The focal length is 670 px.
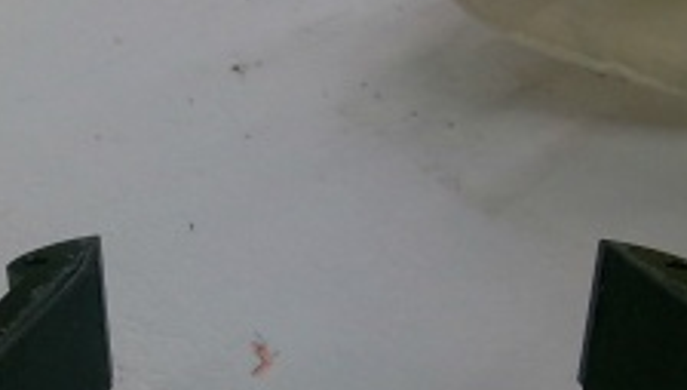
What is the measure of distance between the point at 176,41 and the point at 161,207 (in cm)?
10.1

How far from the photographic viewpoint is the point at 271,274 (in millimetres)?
198

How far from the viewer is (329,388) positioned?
0.565 ft

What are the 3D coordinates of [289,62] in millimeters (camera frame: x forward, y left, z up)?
(280, 23, 54)

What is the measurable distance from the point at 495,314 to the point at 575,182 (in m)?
0.067

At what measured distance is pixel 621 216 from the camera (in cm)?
22.5

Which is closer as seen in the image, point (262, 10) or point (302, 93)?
point (302, 93)

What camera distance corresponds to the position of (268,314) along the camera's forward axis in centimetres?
18.8

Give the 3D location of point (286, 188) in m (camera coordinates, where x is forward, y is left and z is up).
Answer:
(0.226, 0.020, 0.002)

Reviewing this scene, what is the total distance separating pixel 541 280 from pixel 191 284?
4.10 inches

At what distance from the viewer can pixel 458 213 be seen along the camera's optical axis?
0.221 meters

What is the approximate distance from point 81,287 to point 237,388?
0.091 metres

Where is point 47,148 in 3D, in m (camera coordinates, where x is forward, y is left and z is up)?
(0.234, 0.107, 0.017)

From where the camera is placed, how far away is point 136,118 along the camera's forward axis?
249mm

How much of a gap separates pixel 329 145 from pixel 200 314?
0.276 ft

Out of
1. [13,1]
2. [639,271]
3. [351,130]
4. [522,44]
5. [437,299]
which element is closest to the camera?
[639,271]

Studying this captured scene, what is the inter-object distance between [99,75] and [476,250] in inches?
6.52

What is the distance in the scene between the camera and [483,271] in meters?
0.204

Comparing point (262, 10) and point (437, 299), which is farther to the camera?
point (262, 10)

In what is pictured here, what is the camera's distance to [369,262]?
8.03 inches

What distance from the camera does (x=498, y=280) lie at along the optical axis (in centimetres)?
20.2

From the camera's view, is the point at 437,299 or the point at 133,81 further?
the point at 133,81

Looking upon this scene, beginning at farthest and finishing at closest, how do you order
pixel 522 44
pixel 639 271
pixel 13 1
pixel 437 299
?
pixel 13 1
pixel 522 44
pixel 437 299
pixel 639 271
